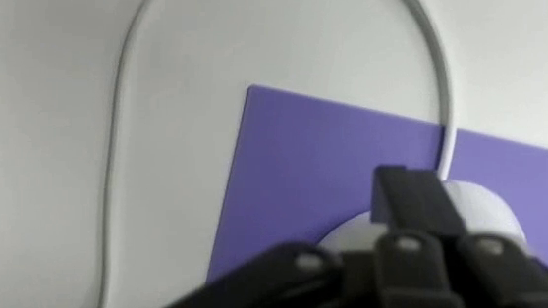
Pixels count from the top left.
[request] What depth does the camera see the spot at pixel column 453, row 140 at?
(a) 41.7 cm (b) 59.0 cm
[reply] a
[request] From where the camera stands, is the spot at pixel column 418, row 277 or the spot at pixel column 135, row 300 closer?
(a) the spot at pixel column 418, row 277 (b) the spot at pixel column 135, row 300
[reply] a
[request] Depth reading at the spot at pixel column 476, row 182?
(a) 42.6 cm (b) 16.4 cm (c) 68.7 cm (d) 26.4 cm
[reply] a
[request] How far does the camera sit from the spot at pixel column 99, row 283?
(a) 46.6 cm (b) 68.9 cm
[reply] a
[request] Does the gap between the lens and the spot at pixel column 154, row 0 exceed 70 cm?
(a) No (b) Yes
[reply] a
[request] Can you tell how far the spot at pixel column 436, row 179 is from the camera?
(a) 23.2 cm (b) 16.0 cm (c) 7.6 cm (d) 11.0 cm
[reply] b
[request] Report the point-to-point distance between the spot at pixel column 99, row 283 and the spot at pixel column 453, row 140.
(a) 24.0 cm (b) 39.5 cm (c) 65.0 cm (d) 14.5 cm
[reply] a
